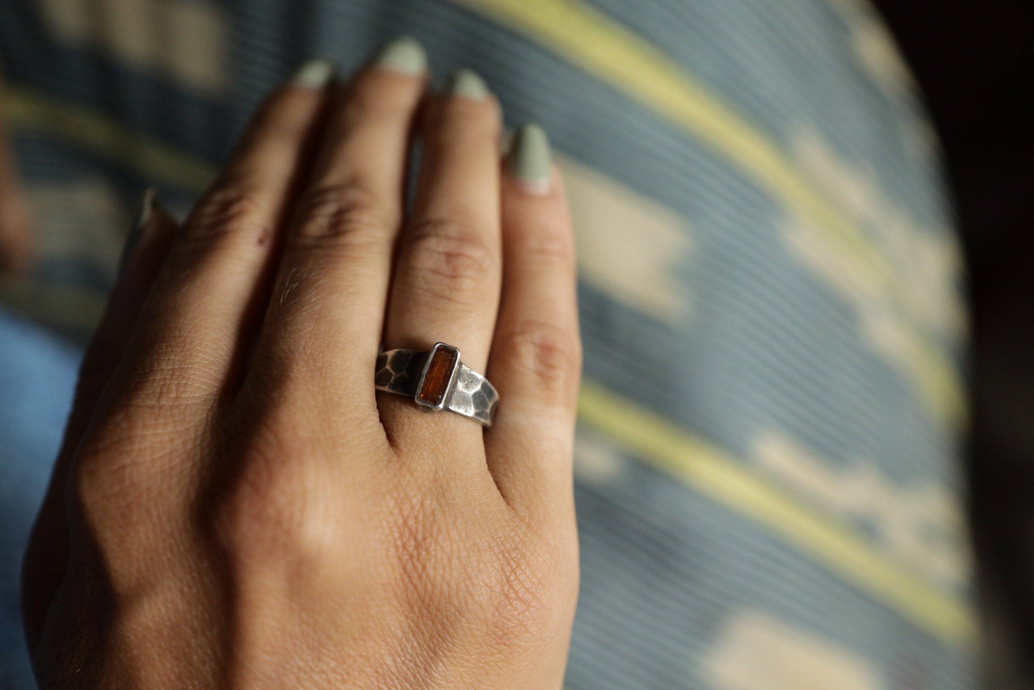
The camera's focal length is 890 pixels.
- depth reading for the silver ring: 132 mm
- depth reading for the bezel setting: 133 mm
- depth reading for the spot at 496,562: 129 mm
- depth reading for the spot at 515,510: 135 mm
